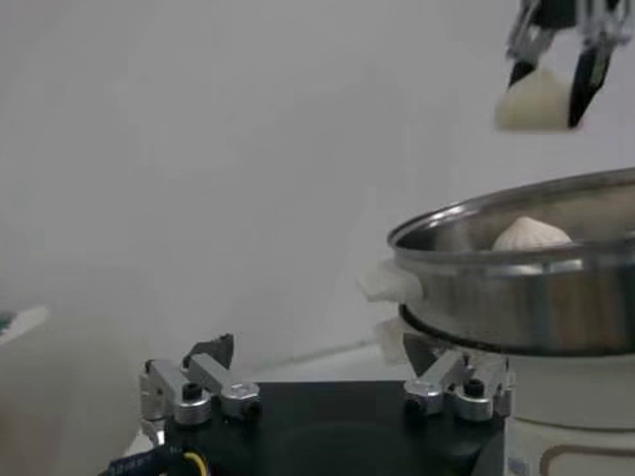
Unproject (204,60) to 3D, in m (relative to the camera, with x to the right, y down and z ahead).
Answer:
(-0.176, -0.276, 0.658)

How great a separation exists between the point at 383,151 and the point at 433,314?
39.4cm

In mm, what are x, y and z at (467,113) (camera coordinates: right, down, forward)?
(233, -194, 681)

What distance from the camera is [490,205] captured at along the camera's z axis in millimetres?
514

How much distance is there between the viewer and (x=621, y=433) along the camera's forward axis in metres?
0.283

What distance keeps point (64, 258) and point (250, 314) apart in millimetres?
332

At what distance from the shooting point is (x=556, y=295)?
10.87 inches

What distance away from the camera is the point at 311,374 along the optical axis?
2.228ft

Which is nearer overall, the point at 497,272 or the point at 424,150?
the point at 497,272

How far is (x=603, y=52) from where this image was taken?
0.349m

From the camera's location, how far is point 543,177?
0.698m

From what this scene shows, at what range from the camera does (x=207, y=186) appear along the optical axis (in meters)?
0.688

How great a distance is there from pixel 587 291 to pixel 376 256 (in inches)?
17.71

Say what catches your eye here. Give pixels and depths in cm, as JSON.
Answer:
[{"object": "held baozi", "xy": [533, 101], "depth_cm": 39.1}, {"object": "steamer", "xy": [552, 278], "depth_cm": 27.5}]

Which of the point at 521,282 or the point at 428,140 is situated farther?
the point at 428,140

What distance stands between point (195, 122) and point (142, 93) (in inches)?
3.73

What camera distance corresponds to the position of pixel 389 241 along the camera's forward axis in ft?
1.351

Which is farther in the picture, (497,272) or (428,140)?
(428,140)
